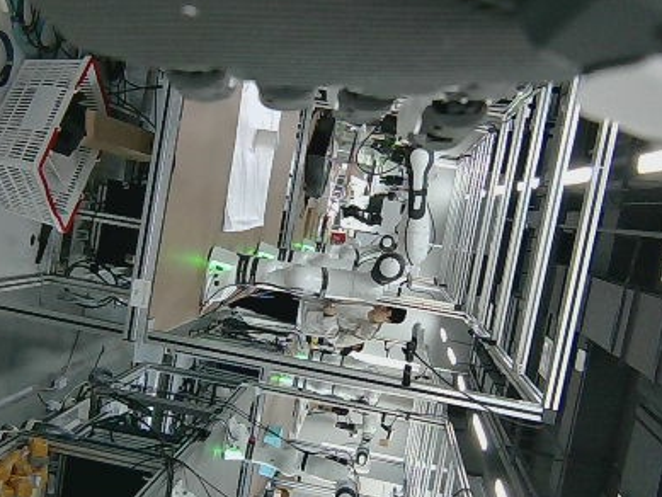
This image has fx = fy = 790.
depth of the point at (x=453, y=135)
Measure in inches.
Around 7.8 inches.
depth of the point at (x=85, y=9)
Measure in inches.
Around 4.4 inches.
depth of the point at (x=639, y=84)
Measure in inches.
Around 4.2 inches.
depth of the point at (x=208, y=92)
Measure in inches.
Around 5.7 inches.
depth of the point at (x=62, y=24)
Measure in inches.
Around 4.5 inches.
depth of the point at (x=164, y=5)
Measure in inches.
Around 4.2 inches.
